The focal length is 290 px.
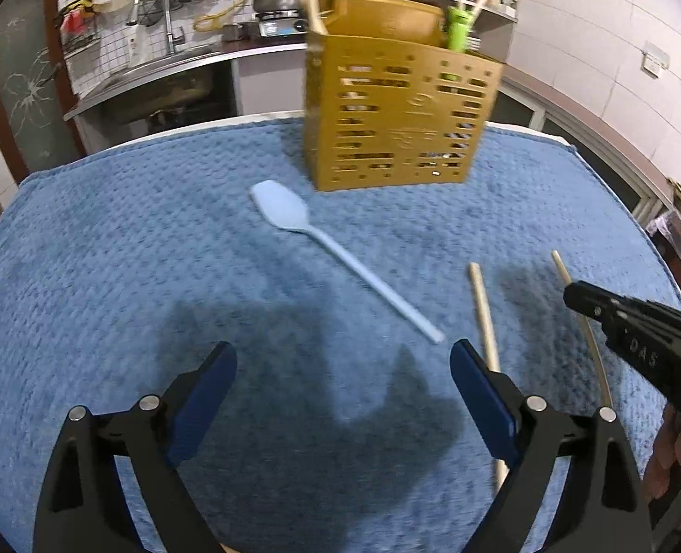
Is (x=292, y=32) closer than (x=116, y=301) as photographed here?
No

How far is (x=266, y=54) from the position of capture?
0.739 meters

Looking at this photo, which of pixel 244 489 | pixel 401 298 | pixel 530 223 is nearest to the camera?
pixel 244 489

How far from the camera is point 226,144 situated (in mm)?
272

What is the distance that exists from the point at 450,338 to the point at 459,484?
8.7 centimetres

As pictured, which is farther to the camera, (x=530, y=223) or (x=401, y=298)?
(x=530, y=223)

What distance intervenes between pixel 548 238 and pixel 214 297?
0.290 metres

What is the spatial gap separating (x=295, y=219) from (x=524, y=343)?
0.603ft

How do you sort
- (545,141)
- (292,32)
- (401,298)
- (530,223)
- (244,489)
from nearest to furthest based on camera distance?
(244,489) → (401,298) → (530,223) → (545,141) → (292,32)

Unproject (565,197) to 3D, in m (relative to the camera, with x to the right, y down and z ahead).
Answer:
(0.289, -0.098, 0.277)

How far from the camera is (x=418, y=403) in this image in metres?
0.138

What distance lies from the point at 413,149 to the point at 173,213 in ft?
0.681

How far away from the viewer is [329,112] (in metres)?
0.176

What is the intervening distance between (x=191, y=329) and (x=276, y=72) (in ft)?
3.322

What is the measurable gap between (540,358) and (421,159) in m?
0.185

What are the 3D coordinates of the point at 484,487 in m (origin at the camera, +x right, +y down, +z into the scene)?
(0.076, 0.114, 0.108)

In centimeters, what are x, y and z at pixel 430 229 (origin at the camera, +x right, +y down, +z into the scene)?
(7.0, -3.7, 21.5)

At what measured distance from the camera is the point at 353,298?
173 millimetres

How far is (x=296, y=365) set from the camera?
0.480 ft

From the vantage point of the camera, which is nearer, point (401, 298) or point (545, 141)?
point (401, 298)

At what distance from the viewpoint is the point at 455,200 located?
0.790 feet

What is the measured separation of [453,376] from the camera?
112mm

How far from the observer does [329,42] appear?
0.133 meters
